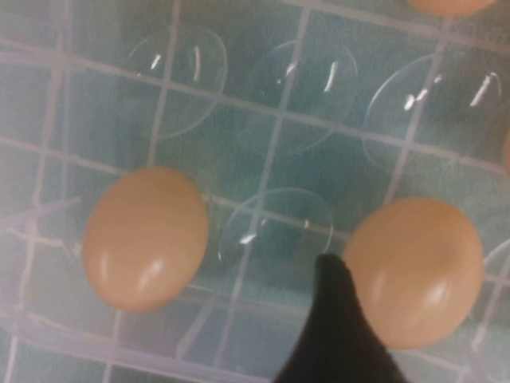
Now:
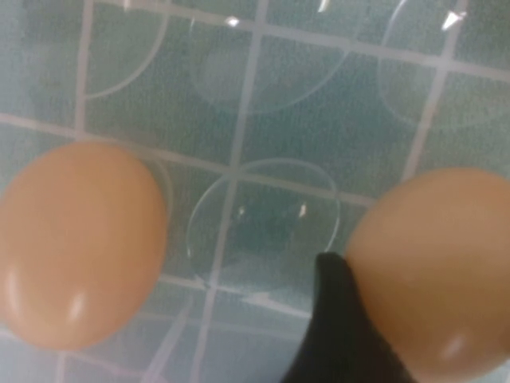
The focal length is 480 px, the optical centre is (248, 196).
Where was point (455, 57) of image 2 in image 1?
[414, 140]
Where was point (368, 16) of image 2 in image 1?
[355, 110]
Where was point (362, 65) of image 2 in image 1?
[351, 142]
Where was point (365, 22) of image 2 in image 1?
[353, 114]
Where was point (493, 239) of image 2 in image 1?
[429, 261]
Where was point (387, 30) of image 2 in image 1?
[368, 120]
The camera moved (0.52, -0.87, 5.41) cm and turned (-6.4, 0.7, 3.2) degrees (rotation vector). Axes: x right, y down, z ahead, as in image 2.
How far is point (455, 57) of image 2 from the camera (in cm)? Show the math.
In image 1: (414, 140)
Lens distortion: small
Corrected for the turn = (414, 140) rotated by (6.4, -0.7, -3.2) degrees = (406, 76)
Shift in x = 406 - 455 = -49 px
Pixels from centre = 406 - 248 = 158 px
Depth = (focal length * move right - pixels from centre * move ahead) / shift = (480 * 0.52 - 158 * 5.41) / (-49) = (249.6 - 854.78) / (-49) = -605.18 / (-49) = 12.4 cm
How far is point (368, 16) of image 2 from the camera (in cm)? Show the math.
In image 1: (355, 110)
Lens distortion: small
Corrected for the turn = (355, 110) rotated by (6.4, -0.7, -3.2) degrees = (345, 48)
Shift in y = 48 - 16 = 32 px
Pixels from centre = 48 - 196 = -148 px
Depth = (focal length * move down - pixels from centre * move ahead) / shift = (480 * (-0.87) - (-148) * 5.41) / 32 = (-417.6 - (-800.68)) / 32 = 383.08 / 32 = 12.0 cm
